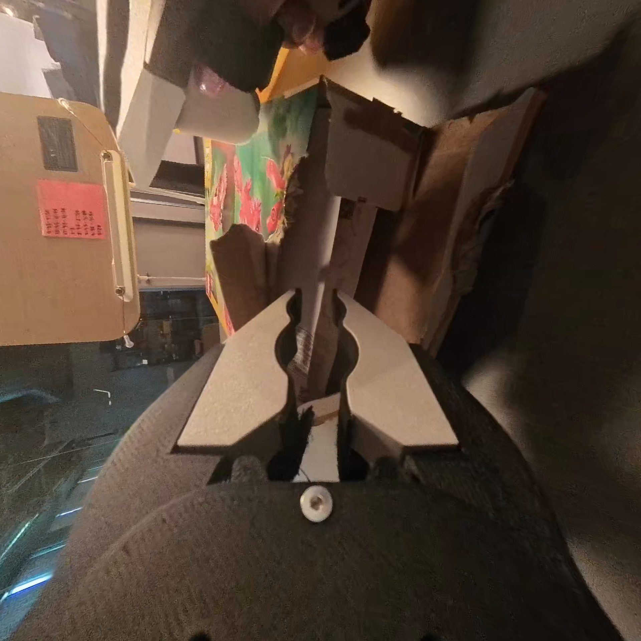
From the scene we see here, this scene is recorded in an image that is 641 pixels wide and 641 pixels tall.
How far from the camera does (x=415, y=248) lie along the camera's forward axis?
0.140m

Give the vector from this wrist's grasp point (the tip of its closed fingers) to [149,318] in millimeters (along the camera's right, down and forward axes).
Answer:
(-2592, -13, 3913)

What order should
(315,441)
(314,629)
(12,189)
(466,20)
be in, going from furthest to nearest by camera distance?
(12,189) → (315,441) → (466,20) → (314,629)

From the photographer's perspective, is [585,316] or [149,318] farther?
[149,318]

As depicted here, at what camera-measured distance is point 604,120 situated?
0.264ft

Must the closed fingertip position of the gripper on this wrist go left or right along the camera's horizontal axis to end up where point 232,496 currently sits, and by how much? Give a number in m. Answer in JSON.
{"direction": "left", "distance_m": 0.017}

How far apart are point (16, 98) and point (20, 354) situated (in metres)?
4.985

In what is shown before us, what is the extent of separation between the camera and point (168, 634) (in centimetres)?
3.7

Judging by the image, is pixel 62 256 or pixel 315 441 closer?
pixel 315 441

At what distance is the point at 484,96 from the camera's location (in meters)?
0.108

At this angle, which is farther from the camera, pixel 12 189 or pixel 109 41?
pixel 12 189

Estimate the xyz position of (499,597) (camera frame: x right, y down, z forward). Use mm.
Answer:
(27, 41, 40)

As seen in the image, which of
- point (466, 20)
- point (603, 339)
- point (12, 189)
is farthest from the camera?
point (12, 189)

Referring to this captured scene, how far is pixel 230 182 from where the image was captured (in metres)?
0.221

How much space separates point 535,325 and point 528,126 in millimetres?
71

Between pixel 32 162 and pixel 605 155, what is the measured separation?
23.28 inches

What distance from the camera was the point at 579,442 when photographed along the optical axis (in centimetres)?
9.1

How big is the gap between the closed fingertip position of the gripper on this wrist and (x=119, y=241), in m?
0.398

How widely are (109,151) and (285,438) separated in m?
0.496

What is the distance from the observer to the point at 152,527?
0.047 metres

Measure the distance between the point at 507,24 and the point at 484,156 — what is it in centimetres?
5.1

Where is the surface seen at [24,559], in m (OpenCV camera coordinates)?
(-4.180, 3.379, 3.799)

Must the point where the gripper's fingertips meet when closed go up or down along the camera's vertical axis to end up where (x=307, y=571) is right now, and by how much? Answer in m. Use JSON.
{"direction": "down", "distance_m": 0.055}

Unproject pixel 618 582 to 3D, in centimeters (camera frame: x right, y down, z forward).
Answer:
(9.4, 8.3, 8.5)

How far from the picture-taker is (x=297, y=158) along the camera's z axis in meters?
0.125

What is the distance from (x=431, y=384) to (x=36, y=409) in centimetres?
579.4

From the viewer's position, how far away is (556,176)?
3.59 inches
